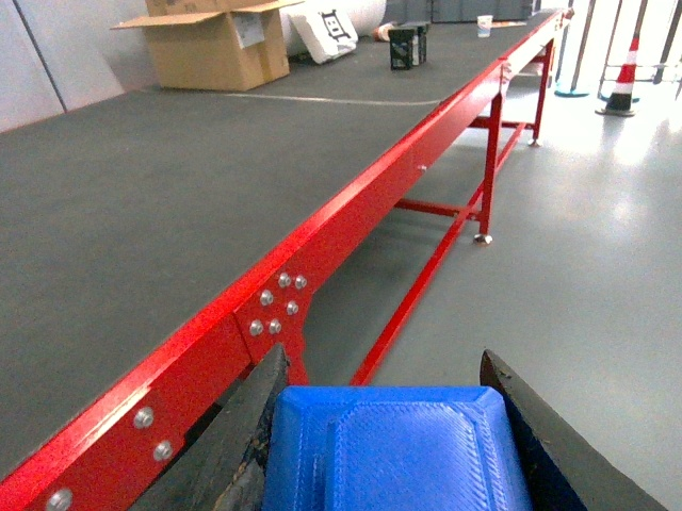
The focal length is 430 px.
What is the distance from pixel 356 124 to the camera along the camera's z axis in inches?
41.18

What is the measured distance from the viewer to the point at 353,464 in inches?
2.57

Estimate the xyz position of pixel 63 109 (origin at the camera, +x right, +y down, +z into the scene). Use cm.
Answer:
(-103.5, -56.5, 154.6)

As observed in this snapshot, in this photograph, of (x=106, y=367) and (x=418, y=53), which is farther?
(x=418, y=53)

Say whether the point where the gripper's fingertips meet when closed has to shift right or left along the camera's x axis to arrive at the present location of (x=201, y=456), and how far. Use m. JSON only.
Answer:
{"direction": "left", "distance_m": 0.032}

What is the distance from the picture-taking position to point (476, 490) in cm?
6.9

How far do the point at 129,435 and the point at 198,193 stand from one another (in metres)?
0.521

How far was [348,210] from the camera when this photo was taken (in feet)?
2.370

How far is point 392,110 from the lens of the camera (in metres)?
1.117

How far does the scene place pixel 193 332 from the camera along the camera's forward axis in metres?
0.472

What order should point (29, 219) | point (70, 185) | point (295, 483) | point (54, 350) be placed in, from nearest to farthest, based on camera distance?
point (295, 483) → point (54, 350) → point (29, 219) → point (70, 185)

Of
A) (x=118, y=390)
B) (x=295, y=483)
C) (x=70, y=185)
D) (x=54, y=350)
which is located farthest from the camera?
(x=70, y=185)

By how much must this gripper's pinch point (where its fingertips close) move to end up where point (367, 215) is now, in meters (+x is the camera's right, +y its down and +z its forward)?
(0.025, -0.112, 0.686)

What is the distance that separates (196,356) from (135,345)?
0.070m

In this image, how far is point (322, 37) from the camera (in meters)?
1.741

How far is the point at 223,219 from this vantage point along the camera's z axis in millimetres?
704

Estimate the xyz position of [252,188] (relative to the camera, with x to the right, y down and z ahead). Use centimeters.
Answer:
(-18.1, -14.1, 79.9)

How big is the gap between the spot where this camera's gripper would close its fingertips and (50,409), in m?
0.432

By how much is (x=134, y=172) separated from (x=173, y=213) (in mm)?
274

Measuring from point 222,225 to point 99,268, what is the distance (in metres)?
0.187

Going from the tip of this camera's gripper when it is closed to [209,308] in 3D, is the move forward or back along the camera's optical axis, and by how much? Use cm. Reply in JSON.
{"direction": "forward", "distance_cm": 40.9}

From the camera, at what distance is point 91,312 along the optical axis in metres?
0.532

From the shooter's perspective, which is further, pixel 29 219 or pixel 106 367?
pixel 29 219

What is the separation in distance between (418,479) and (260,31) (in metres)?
1.675

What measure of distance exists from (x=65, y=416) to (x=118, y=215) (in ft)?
1.558

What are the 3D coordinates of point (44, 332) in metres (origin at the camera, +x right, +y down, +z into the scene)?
(-0.364, 0.083, 0.509)

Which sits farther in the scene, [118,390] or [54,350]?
[54,350]
